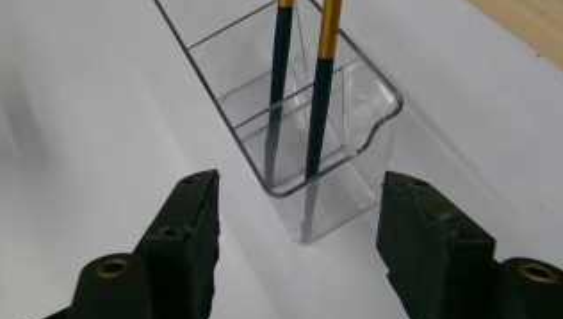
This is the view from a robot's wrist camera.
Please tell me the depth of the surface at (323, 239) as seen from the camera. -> 0.232 m
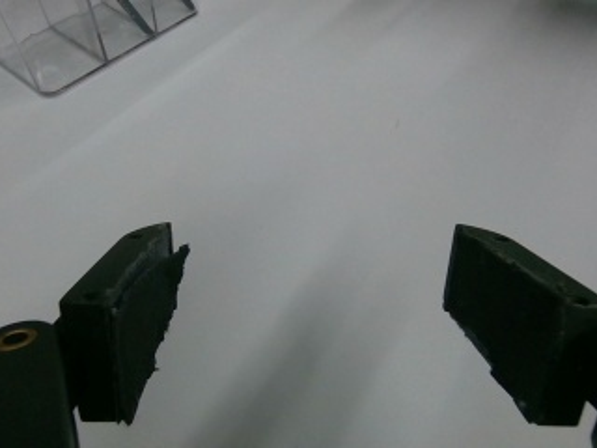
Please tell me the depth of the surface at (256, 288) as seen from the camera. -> 0.180 m
